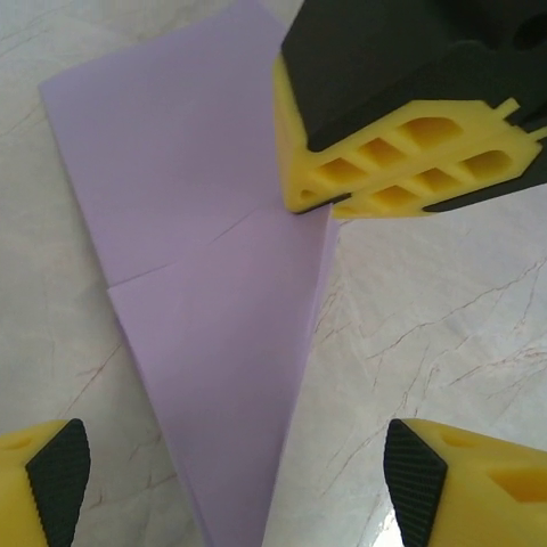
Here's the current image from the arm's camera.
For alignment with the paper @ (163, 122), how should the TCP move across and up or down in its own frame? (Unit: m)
0.030 left and 0.047 up
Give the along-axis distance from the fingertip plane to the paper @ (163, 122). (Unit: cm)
13.1
